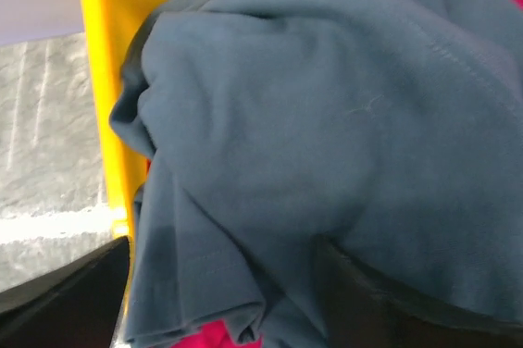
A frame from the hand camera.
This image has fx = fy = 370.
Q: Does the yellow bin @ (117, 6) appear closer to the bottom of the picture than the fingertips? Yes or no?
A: No.
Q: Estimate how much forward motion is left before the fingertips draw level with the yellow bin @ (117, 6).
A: 13 centimetres.
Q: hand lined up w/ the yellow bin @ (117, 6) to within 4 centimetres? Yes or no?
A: No
